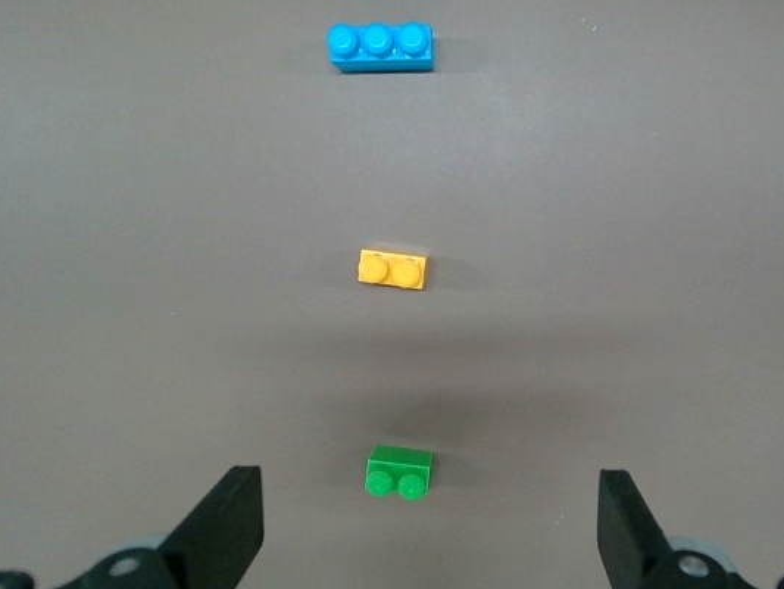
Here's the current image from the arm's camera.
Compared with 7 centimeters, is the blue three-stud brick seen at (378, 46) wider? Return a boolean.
False
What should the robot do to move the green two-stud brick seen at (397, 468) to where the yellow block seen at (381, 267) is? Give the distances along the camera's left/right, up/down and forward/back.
Left by 1 centimeter, up by 20 centimeters, back by 3 centimeters
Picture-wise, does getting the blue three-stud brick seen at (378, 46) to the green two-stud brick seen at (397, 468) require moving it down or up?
Down
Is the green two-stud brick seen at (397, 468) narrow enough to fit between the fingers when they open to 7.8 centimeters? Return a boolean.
True
